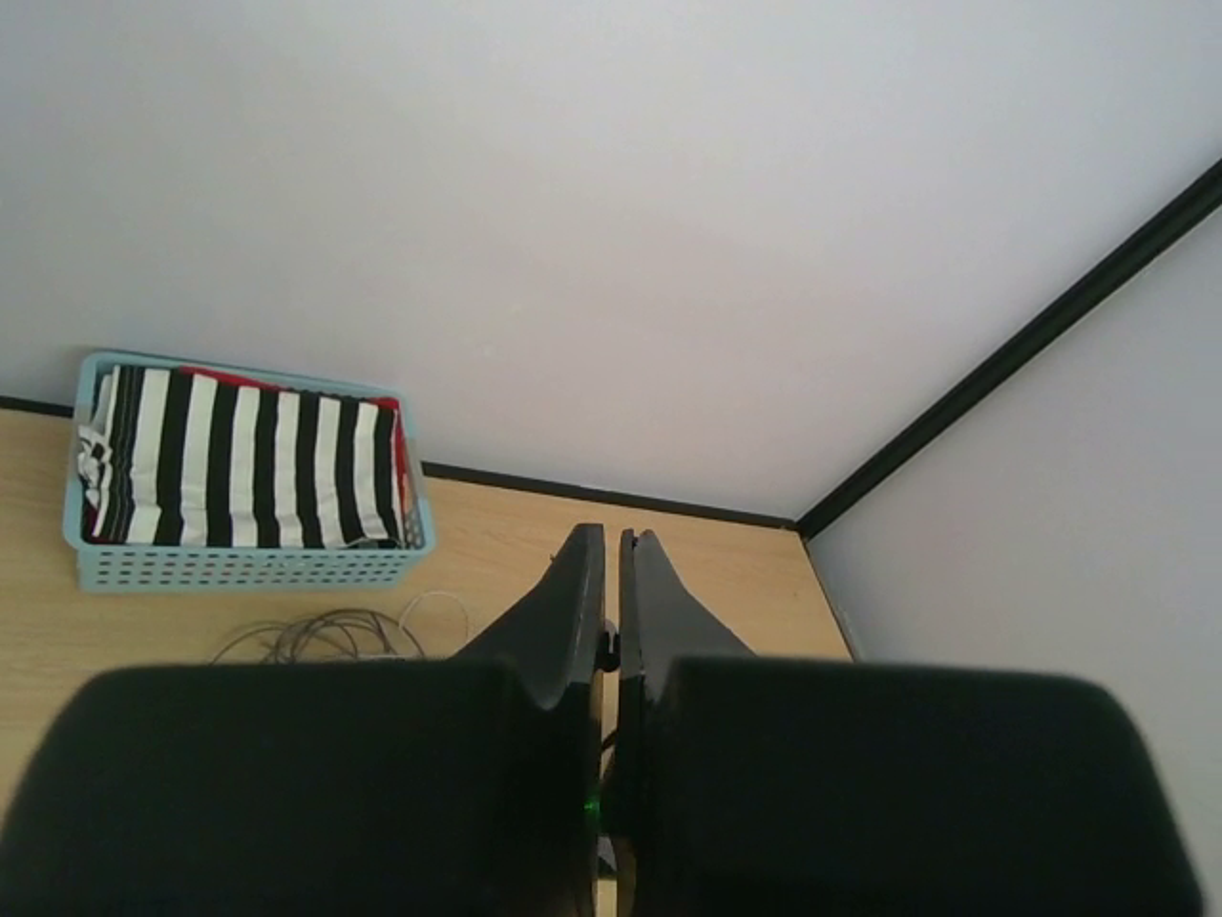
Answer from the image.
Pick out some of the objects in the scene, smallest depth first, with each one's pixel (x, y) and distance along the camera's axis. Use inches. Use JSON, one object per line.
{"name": "light blue plastic basket", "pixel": [102, 568], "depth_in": 23.0}
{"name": "black white striped cloth", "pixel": [182, 457], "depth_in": 26.1}

